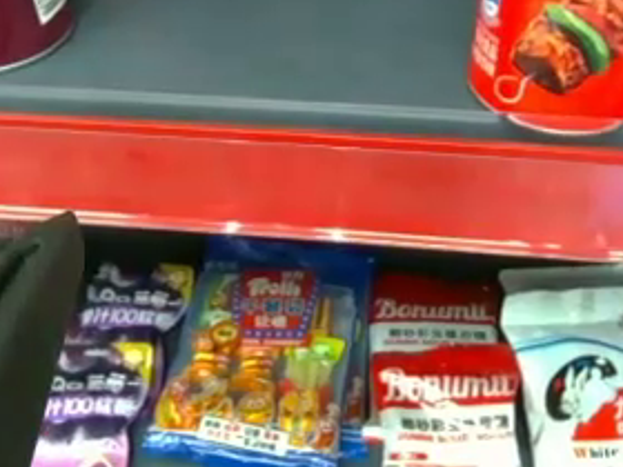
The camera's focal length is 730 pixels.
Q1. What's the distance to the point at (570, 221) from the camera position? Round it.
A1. Approx. 0.26 m

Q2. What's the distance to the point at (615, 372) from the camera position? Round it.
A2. Approx. 0.59 m

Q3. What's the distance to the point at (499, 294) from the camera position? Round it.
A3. Approx. 0.69 m

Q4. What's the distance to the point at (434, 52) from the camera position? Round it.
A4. Approx. 0.29 m

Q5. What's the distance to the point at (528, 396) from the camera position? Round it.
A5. Approx. 0.59 m

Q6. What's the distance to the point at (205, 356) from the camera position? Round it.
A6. Approx. 0.63 m

